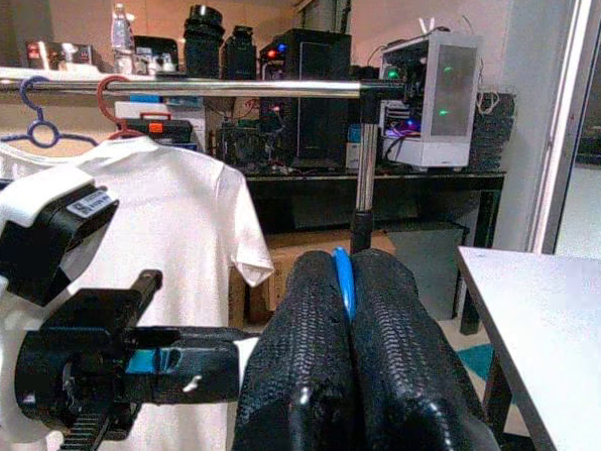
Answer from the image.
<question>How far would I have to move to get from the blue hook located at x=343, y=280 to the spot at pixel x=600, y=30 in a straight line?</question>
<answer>Best guess: 1780 millimetres.</answer>
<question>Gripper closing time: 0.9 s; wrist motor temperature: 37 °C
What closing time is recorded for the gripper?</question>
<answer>0.9 s</answer>
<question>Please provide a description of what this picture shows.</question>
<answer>The picture shows a workspace with a white shirt hanging from a metal rail, robotic equipment and black gripper fingers in the foreground, and computer cases on a shelf behind.</answer>
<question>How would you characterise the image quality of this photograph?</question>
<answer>Somewhat grainy and noisy</answer>
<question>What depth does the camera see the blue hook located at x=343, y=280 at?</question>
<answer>It's 82 millimetres away.</answer>
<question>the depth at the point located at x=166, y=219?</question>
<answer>That's 693 millimetres.</answer>
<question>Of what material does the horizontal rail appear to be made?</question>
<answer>The rail appears to be made of shiny metal.</answer>
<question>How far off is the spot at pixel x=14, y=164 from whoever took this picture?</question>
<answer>I'd say 640 millimetres.</answer>
